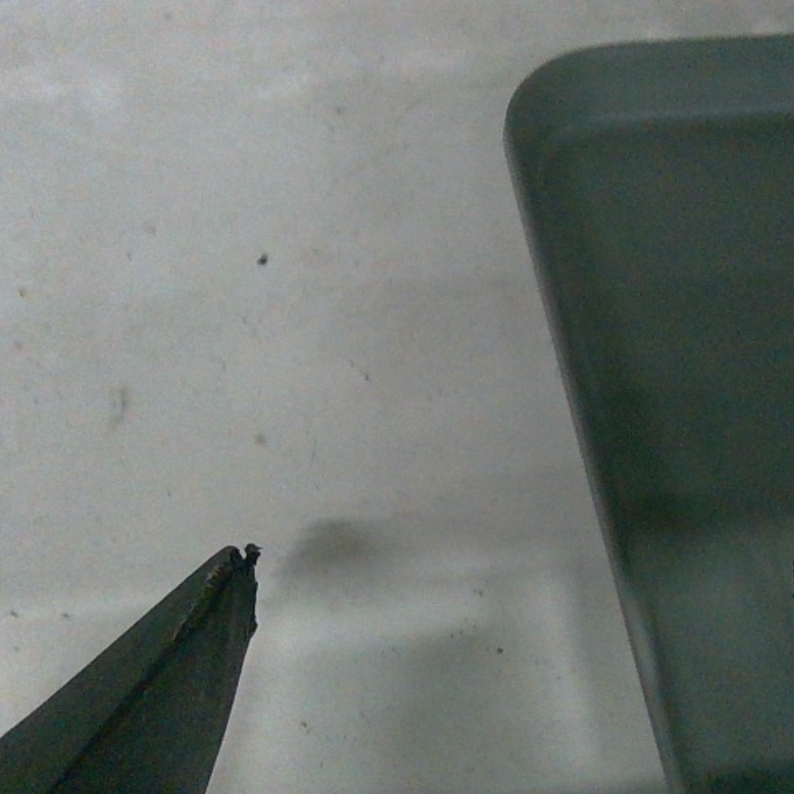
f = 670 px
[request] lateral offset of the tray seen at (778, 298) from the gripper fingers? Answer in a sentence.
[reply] For the fingers to line up with the tray seen at (778, 298), the hand should shift 6.2 centimeters to the right.
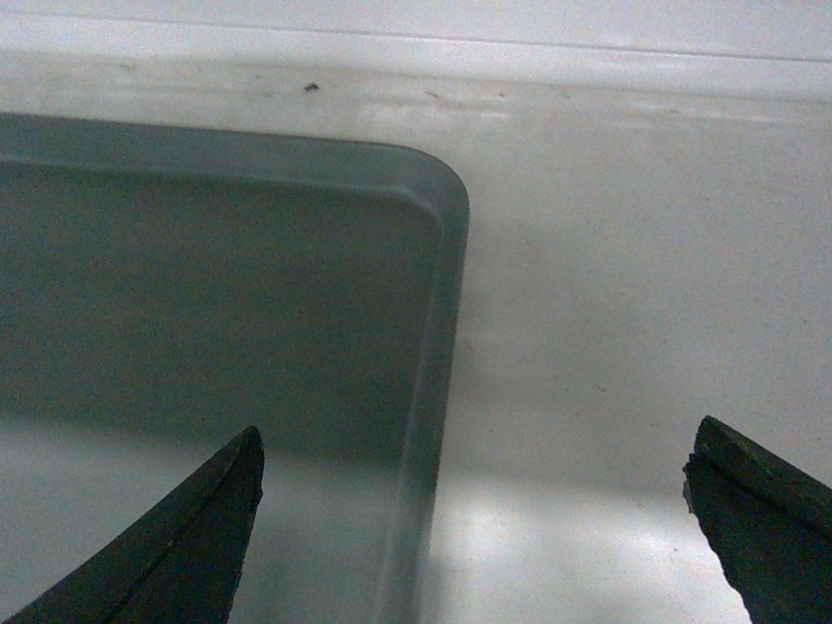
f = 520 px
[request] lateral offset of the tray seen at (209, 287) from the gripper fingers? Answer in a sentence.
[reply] For the fingers to line up with the tray seen at (209, 287), the hand should shift 8.3 centimeters to the left.
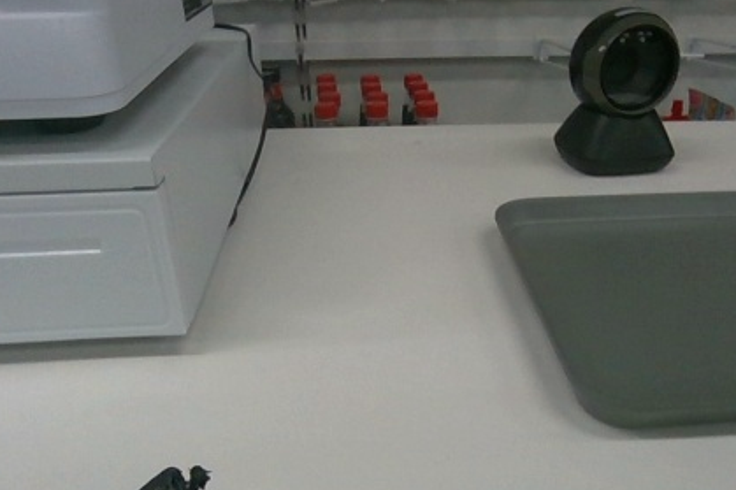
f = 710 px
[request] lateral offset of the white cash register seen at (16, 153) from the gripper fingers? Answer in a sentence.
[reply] For the fingers to line up with the white cash register seen at (16, 153), the hand should shift 19.3 centimeters to the left.
